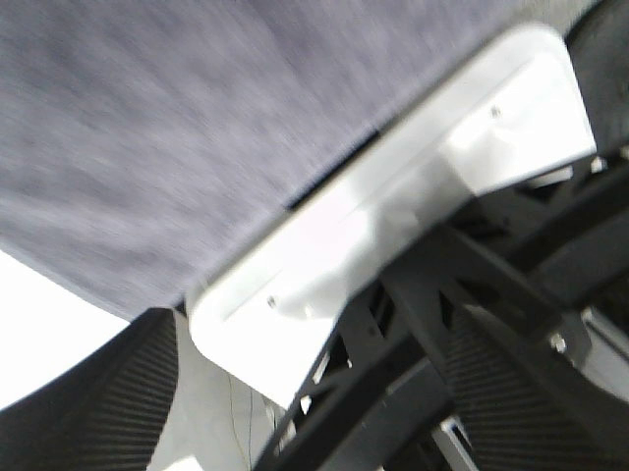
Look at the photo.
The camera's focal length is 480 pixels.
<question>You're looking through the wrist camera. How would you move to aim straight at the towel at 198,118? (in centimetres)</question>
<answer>The move is 4.3 cm to the left and 4.0 cm up.</answer>
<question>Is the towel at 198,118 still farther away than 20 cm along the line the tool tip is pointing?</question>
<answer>no</answer>
